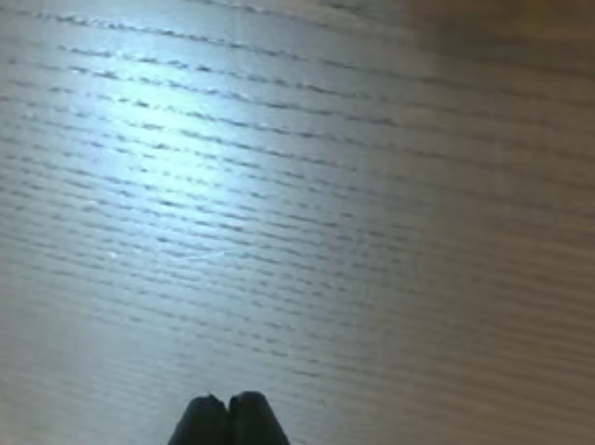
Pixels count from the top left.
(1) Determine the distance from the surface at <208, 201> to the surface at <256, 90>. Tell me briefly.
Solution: Close to 3.1cm.
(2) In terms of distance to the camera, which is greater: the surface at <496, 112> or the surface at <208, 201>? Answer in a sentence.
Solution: It would be the surface at <208, 201>.
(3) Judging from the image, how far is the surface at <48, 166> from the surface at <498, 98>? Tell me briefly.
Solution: Just about 10.1cm.
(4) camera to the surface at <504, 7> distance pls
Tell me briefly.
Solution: Looks like 12.2cm.
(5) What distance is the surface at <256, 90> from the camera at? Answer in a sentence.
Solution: It's 13.8cm away.
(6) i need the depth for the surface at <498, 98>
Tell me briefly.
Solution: Looks like 13.2cm.
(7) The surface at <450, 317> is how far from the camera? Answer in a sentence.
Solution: The surface at <450, 317> sits about 16.6cm away.
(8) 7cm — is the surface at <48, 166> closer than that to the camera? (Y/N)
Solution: N
